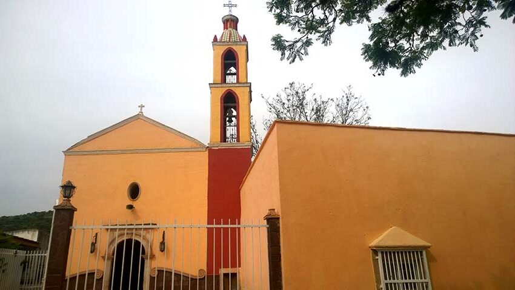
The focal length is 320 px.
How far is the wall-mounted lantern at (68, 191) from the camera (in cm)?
521.5
